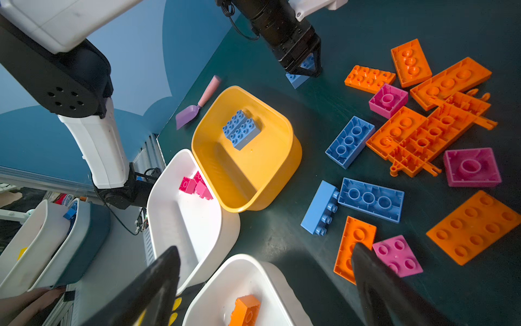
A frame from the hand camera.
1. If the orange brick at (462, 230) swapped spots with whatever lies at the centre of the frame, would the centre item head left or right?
right
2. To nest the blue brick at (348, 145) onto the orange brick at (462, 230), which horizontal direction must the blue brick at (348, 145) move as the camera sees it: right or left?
right
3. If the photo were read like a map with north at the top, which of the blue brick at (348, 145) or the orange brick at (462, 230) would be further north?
the blue brick
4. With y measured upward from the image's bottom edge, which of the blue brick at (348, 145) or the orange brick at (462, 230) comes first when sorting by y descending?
the blue brick
